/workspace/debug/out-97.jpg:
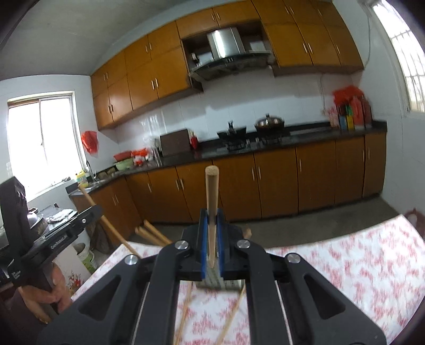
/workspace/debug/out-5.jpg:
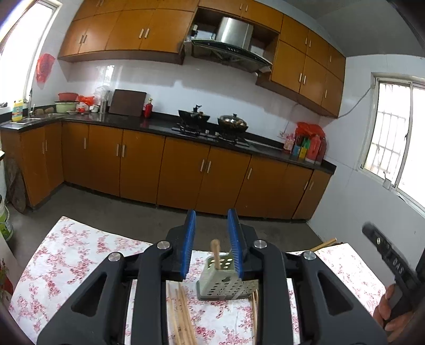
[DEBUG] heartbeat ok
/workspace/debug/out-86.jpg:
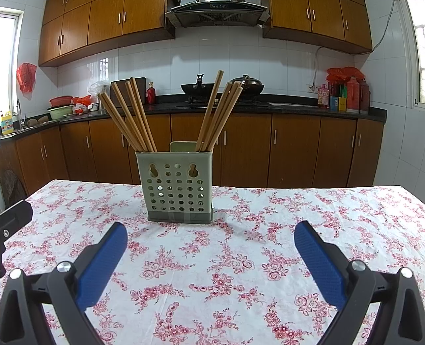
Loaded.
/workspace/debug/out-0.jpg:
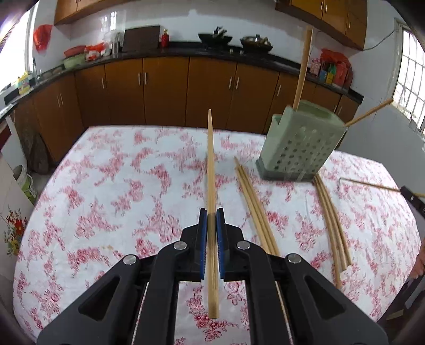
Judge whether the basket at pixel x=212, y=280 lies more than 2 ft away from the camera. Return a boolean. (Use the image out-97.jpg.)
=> false
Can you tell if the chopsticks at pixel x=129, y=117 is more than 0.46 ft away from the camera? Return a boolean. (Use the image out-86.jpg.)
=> true
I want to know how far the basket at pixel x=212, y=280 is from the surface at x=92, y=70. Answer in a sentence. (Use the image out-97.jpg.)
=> The actual distance between the basket at pixel x=212, y=280 and the surface at x=92, y=70 is close to 10 ft.
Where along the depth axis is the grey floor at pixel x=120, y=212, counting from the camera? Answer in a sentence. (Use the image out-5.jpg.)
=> Measured from the camera, the grey floor at pixel x=120, y=212 is 4 ft away.
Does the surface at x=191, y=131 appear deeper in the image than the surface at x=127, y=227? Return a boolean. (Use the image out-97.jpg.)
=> true
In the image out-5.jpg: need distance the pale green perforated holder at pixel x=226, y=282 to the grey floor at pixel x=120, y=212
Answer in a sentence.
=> The 3D distance between the pale green perforated holder at pixel x=226, y=282 and the grey floor at pixel x=120, y=212 comes to 4 ft.
